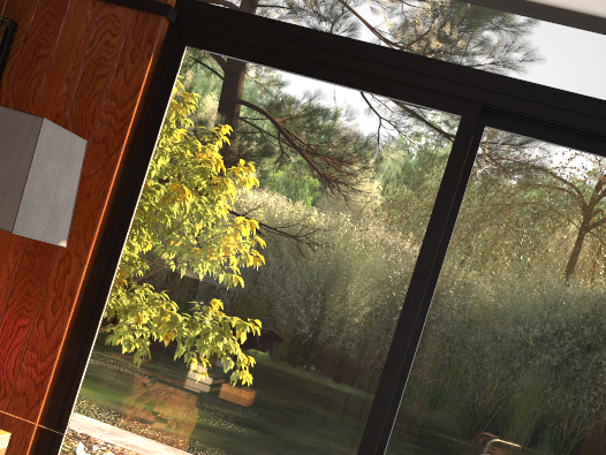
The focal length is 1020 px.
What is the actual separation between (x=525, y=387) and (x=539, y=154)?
752 mm

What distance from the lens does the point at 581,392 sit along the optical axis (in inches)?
128

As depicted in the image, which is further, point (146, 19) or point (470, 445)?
point (146, 19)

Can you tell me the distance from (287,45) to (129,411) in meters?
1.36

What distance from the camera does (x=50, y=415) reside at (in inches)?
137

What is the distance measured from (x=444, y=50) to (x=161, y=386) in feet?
4.81

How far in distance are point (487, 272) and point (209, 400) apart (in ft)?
3.33

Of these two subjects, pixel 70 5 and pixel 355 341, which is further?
pixel 70 5

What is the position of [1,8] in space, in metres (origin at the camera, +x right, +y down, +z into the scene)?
(-1.07, -0.78, 3.62)

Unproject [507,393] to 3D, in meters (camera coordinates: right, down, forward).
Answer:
(0.65, 0.53, 3.30)

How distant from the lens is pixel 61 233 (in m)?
2.55

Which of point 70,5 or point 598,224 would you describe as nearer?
point 598,224

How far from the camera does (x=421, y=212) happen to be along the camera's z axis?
133 inches

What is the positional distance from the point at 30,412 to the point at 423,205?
150 cm

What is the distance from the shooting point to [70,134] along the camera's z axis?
2486mm

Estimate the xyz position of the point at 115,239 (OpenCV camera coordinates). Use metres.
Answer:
(-0.65, 0.04, 3.52)

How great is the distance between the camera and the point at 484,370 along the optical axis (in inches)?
131

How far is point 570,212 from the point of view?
3335mm

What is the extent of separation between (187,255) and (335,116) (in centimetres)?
69

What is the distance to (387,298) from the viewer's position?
3352mm

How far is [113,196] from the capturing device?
11.5 feet
